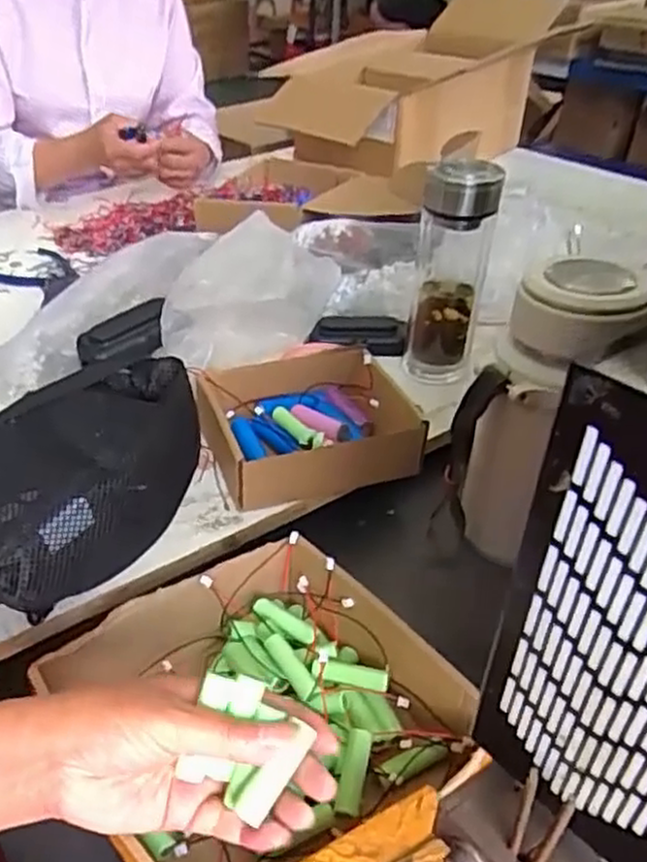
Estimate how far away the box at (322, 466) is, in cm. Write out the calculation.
Edges: (209, 453), (415, 405)
True size ≈ 18.1 cm
Size in the image = sqrt((415 - 209)^2 + (453 - 405)^2) = 212 px
Focal length ≈ 740 px
Depth = focal length * true size / size in the image = 740 * 18.1 / 212 = 63.2 cm
